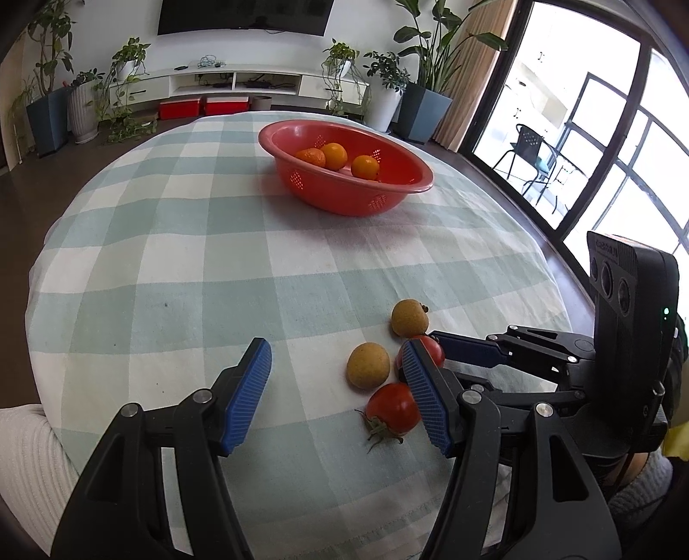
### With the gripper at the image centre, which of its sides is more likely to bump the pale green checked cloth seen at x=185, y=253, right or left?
left

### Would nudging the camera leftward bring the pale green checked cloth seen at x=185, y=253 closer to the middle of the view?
yes

